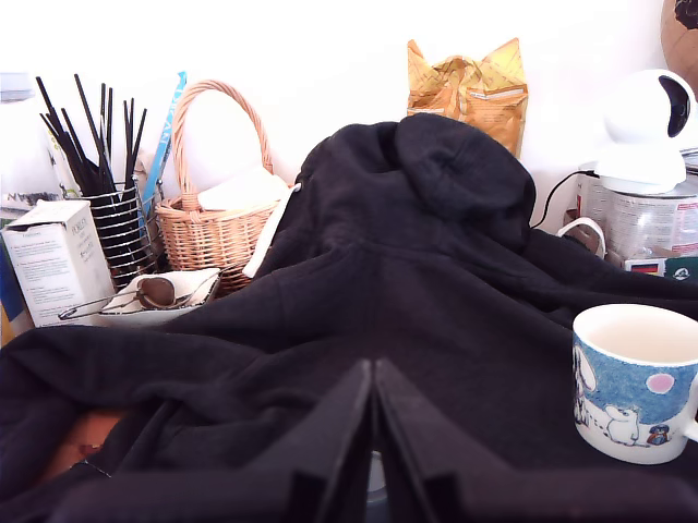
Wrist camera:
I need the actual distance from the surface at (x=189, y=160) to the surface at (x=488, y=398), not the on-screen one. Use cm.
55.4 cm.

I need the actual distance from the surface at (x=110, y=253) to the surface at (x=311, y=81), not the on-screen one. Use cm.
35.4 cm.

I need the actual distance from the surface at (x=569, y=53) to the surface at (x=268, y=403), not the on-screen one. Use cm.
56.7 cm.

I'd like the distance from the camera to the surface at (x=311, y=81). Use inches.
26.6 in.

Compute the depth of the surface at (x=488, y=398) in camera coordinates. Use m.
0.393 m.

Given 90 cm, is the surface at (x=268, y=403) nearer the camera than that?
Yes.

